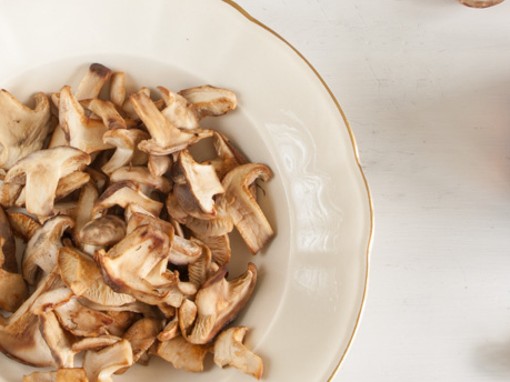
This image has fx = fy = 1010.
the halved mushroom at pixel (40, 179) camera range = 42.9 cm
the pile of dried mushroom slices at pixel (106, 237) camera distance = 41.9 cm
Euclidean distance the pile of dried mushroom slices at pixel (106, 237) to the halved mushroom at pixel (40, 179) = 3.8 cm
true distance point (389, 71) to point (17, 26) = 17.6 cm
